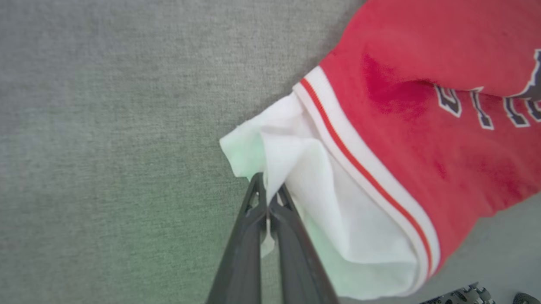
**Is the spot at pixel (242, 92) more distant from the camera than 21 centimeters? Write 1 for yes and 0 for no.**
0

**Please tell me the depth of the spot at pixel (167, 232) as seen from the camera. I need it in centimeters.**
Its depth is about 11.5 centimeters.

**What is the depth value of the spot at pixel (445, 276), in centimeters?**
Around 18.5 centimeters.

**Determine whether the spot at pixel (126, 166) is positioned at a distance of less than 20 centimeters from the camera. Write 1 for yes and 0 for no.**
1

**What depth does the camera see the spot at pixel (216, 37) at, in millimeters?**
Roughly 112 millimeters from the viewpoint.

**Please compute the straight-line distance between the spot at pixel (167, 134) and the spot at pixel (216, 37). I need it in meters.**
0.058 meters

